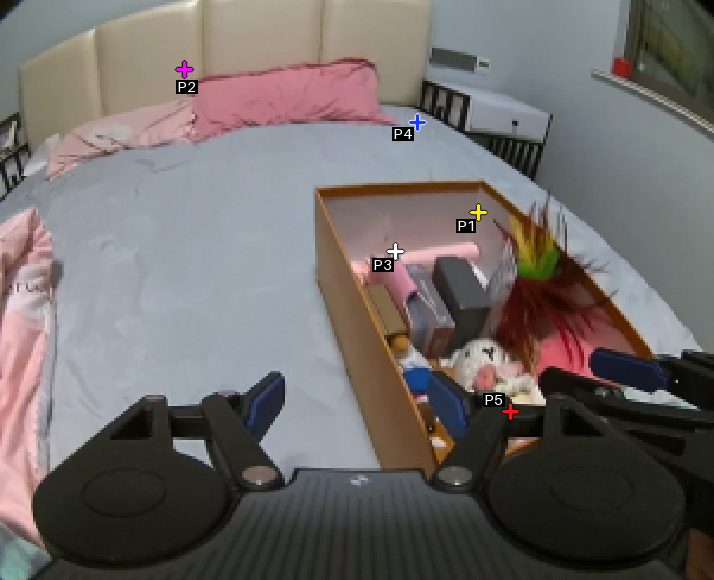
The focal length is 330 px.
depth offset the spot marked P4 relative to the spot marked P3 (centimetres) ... 62.1
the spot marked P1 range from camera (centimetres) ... 40.6
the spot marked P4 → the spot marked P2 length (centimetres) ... 92.3
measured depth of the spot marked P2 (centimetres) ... 93.6
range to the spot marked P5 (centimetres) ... 8.7
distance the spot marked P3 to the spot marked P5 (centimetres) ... 35.1
